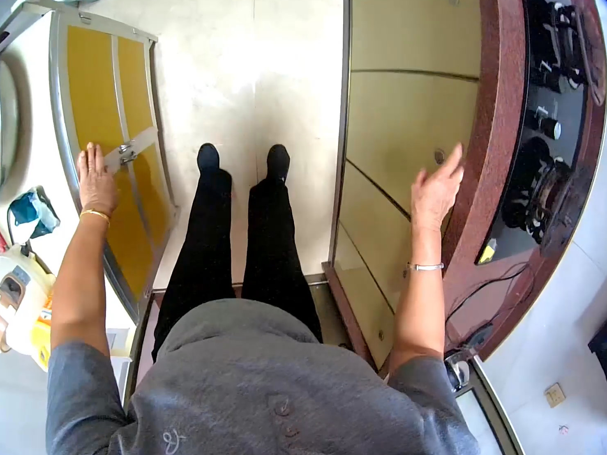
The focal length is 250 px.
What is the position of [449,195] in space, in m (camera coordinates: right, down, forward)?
(0.244, -0.055, 0.373)

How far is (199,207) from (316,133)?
558mm

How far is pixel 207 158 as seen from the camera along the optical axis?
993mm

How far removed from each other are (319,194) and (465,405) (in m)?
1.21

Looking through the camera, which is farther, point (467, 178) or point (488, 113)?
point (467, 178)

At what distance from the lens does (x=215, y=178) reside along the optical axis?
3.260 feet

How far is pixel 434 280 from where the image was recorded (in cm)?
36.0

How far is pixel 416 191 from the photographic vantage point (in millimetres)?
381

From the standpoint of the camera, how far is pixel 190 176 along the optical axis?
100.3 centimetres

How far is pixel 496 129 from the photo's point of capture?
279mm

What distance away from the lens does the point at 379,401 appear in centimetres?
17.9

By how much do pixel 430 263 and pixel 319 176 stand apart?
83.6cm

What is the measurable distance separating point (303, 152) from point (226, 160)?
330 millimetres

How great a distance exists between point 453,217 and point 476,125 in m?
0.17

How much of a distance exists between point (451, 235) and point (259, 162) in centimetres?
84.3

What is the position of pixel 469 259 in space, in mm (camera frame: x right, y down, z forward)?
(330, 60, 423)

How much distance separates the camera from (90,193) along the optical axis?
1.061 ft

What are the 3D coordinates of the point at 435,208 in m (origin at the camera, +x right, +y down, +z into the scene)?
(0.211, -0.031, 0.366)

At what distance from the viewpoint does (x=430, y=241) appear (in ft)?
1.21
